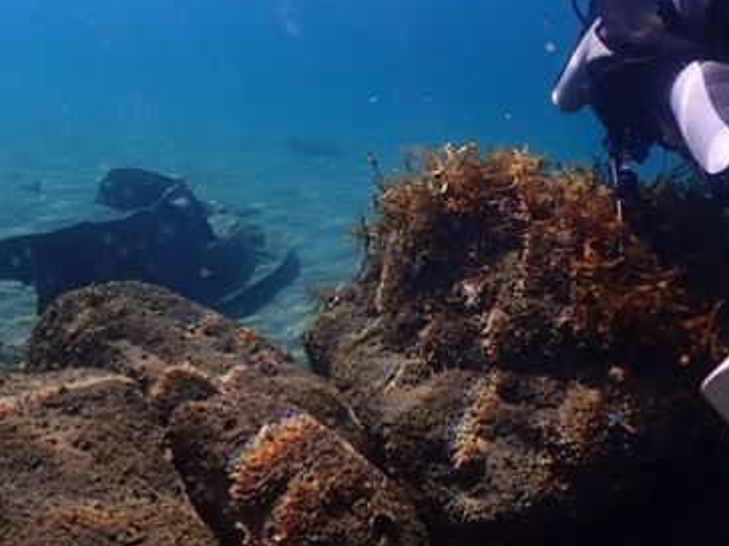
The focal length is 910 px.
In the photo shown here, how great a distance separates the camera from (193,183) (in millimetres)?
26306

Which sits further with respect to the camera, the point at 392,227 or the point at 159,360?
the point at 392,227

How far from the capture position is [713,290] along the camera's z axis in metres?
5.63

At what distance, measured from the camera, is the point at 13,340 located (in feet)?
36.0

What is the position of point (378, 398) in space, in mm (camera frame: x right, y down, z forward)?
(54, 707, 5500)

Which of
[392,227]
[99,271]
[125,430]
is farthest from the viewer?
[99,271]

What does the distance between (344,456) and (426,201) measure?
208 cm

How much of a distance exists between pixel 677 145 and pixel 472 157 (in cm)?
136

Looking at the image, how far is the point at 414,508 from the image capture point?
16.4ft

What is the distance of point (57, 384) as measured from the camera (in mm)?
4671

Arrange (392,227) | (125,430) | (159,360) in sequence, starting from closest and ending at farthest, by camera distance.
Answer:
(125,430) → (159,360) → (392,227)

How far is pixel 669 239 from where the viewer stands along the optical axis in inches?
230

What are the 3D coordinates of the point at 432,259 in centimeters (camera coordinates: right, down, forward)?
(41, -10, 597)

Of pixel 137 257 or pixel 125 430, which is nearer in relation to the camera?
pixel 125 430

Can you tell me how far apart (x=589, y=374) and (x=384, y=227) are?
72.5 inches

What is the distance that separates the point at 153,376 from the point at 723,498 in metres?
3.13

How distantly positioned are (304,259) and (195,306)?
10.4 m

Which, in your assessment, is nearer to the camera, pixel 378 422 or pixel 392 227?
pixel 378 422

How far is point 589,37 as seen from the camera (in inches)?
263

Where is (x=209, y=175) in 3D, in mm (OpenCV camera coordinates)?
(-4985, -3113, 28983)

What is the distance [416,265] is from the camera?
600 centimetres

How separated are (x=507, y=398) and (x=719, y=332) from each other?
1195mm

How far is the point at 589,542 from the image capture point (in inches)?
212
